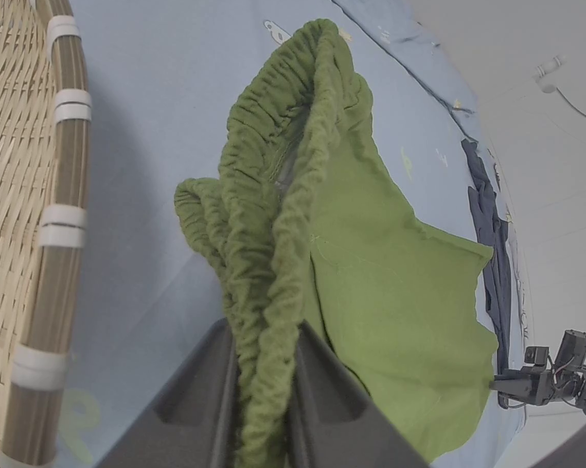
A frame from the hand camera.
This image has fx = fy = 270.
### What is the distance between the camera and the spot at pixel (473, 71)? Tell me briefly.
1.186 metres or so.

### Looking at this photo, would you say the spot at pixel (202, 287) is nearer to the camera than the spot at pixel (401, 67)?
yep

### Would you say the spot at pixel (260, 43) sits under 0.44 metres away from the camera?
yep

